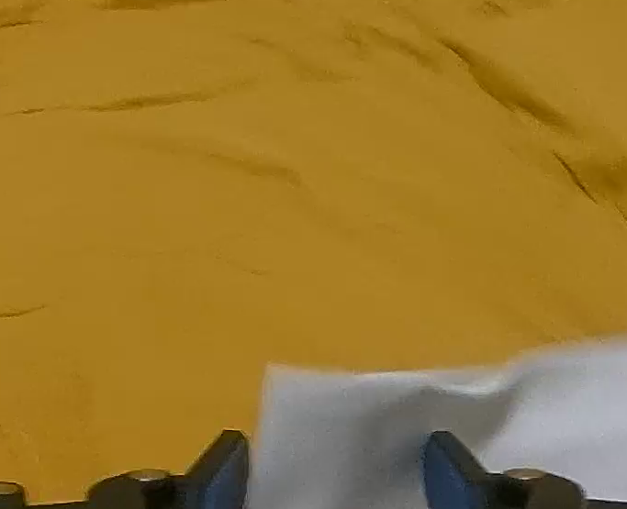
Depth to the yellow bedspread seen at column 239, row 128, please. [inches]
15.4 inches
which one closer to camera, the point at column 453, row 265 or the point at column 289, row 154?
the point at column 453, row 265
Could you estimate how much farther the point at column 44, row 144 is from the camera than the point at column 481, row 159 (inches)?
2.9 inches
